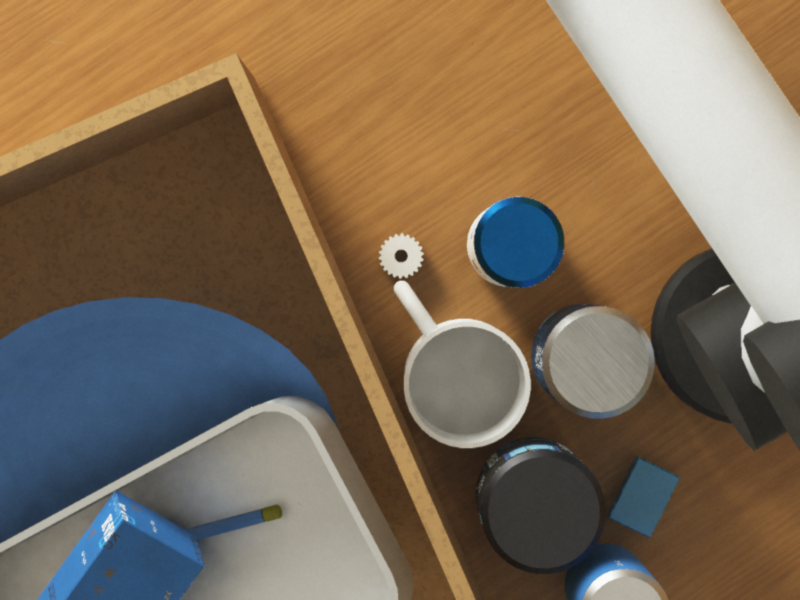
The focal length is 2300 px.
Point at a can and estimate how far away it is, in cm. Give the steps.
Location: (593, 360)
Edge pixels: (579, 414), (605, 307)
Size in the image = √((605 - 579)² + (414 - 307)²) = 110 px
Physical size ≈ 6.4 cm
Depth = focal length × physical size / size in the image = 2300 × 6.4 / 110 = 133.8 cm
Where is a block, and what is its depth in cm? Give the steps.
Location: (642, 496)
Edge pixels: (628, 526), (658, 466)
Size in the image = √((658 - 628)² + (526 - 466)²) = 67 px
Physical size ≈ 4.2 cm
Depth = focal length × physical size / size in the image = 2300 × 4.2 / 67 = 144.2 cm
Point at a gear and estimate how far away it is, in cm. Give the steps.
Location: (396, 246)
Edge pixels: (401, 235), (401, 277)
Size in the image = 277 - 235 = 42 px
Physical size ≈ 2.6 cm
Depth = focal length × physical size / size in the image = 2300 × 2.6 / 42 = 142.4 cm
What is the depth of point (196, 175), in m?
1.463
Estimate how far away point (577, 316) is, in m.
1.346
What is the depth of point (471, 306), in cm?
146.7
